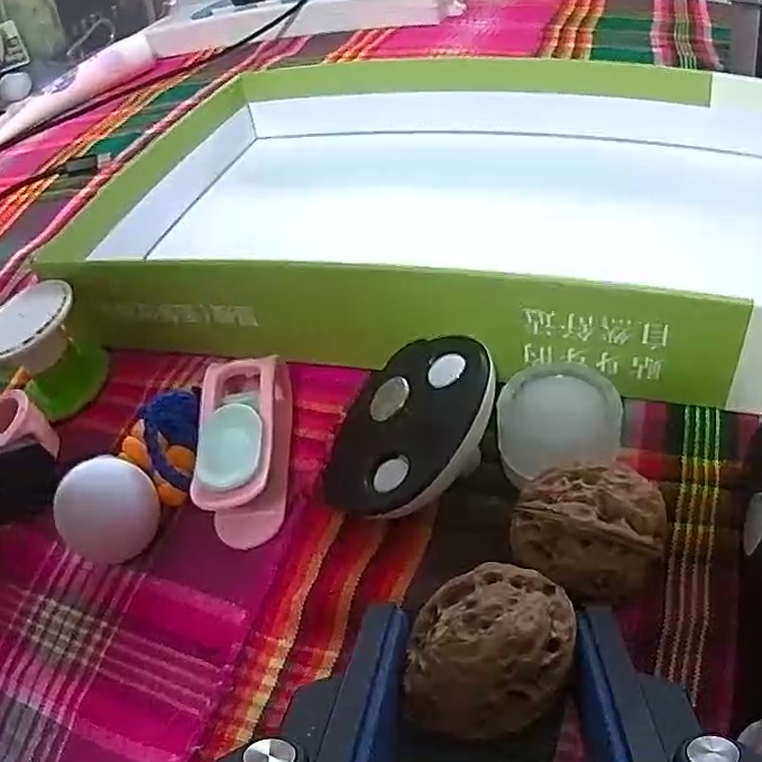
Quick one: is the walnut located at 495,636 under 4 cm wide? (yes/no)
Answer: yes
So how far away from us is the walnut located at 495,636 in this picture (cm)? Roughly is fine.
Answer: 10 cm
Roughly how far is the white ball located at 108,510 from the walnut located at 495,636 in the actual scene (cm)? Roughly is fine.
Answer: 9 cm
Tell me the distance from the camera to the white ball located at 108,510. (in cm) Roughly is fine.
Answer: 14 cm
